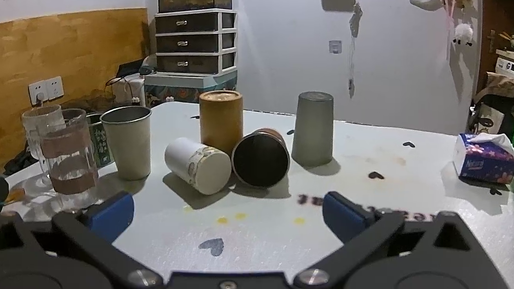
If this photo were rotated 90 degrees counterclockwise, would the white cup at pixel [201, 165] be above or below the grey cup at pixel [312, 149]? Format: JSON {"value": "below"}
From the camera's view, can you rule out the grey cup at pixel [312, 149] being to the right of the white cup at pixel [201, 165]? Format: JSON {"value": "no"}
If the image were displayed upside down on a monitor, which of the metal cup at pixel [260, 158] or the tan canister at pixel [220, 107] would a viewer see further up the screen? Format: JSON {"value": "the metal cup"}
